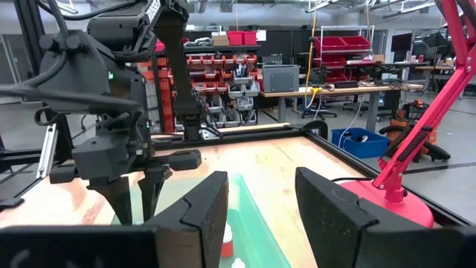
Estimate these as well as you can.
Question: Up or down, and how much, to bring the fingers in line with the bottle seen at (x=228, y=255) in the wrist camera picture (centimeters)? Tell me briefly.
Answer: Go 20.5 centimetres down.

Question: From this vantage point, how far off is the bottle seen at (x=228, y=255) (centimeters)? Tell me briefly.
Answer: I'd estimate 31.7 centimetres.

Question: Compute the lateral displacement of the bottle seen at (x=228, y=255) from the center of the fingertips. Measure in centimeters. Tell me briefly.
Answer: My estimate is 2.5 centimetres left.

